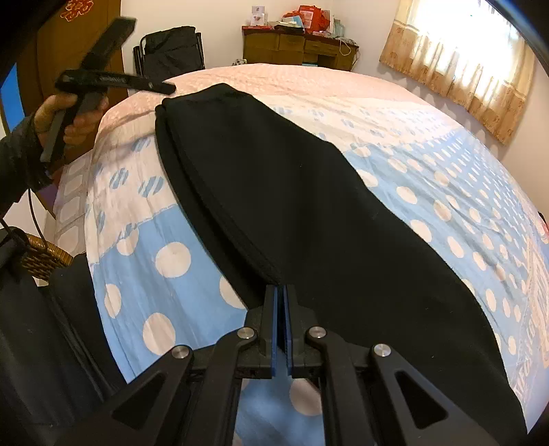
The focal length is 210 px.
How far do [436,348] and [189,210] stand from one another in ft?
0.769

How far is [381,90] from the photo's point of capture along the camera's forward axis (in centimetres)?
62.3

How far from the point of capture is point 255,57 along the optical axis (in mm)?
1450

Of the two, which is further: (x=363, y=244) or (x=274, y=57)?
(x=274, y=57)

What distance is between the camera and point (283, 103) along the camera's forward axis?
0.332 meters

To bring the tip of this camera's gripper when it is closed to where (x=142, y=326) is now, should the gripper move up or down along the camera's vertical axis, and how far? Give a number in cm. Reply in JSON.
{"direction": "down", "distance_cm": 2.9}

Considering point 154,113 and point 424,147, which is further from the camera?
point 424,147

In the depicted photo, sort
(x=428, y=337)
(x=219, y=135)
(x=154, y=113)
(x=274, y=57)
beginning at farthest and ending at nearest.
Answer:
(x=274, y=57)
(x=154, y=113)
(x=219, y=135)
(x=428, y=337)

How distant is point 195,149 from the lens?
0.616ft

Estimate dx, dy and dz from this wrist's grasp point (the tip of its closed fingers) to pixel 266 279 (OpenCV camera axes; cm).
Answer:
(-0.8, -0.9, 0.4)

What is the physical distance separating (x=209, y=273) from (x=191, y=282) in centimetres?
1.5

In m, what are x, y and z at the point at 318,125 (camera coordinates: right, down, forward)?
(0.063, -0.167, 0.281)

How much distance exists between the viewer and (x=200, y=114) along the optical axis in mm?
227

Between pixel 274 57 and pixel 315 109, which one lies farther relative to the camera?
pixel 274 57

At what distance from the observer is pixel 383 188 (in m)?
0.221

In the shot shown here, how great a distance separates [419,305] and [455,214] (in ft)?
0.614

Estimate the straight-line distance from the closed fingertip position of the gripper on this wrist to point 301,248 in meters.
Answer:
0.037

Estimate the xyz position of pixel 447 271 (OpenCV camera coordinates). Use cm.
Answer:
(15.8, 3.2, 14.5)

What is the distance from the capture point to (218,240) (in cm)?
15.4

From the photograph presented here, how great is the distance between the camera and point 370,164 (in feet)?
0.798

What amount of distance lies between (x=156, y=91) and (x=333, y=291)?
295 millimetres

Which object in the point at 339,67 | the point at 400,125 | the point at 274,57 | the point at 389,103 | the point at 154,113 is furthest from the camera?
the point at 339,67

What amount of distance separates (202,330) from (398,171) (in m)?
0.290

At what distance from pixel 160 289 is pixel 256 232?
0.276 ft

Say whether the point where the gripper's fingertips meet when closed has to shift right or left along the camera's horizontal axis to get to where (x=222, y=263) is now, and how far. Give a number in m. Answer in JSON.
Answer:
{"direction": "left", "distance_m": 0.040}

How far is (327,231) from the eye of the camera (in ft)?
0.509

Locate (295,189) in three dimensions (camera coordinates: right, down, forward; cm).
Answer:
(1.6, -3.9, 17.5)
